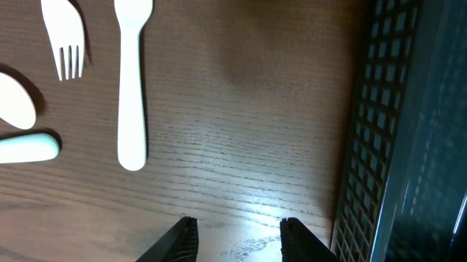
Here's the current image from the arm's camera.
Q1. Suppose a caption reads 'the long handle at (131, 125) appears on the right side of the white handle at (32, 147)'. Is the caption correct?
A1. yes

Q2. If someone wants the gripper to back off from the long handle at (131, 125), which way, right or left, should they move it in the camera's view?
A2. right

